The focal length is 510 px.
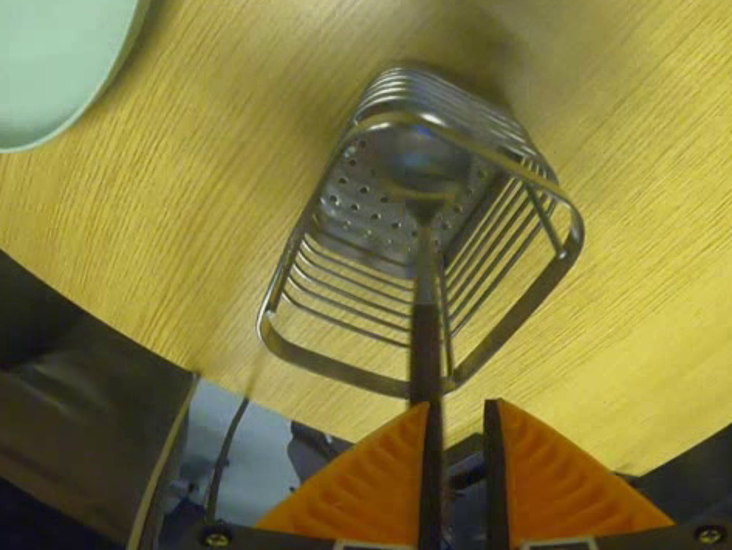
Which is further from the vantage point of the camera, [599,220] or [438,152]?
[599,220]

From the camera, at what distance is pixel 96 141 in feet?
0.791

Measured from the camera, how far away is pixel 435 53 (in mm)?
199

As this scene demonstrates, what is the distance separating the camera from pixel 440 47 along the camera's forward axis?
197 mm

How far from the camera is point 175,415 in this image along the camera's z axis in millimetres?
415

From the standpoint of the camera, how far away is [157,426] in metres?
0.398

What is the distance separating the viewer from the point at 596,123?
8.16 inches

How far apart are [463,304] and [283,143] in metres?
0.136

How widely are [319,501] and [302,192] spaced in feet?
0.600

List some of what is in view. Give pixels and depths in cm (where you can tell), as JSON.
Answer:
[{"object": "wire cutlery holder", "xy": [424, 230]}, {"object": "plate", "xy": [61, 20], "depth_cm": 19.3}]

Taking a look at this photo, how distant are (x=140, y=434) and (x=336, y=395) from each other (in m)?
0.189

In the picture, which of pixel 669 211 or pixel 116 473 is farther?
pixel 116 473

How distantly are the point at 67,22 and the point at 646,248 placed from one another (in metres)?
0.338

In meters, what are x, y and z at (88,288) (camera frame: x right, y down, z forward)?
(-0.188, 0.017, 0.307)

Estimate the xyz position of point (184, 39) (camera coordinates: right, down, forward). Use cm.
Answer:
(-9.1, -12.1, 20.5)

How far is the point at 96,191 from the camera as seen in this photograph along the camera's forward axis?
0.260 m

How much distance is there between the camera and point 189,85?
0.719 feet

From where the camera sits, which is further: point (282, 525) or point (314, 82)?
point (314, 82)
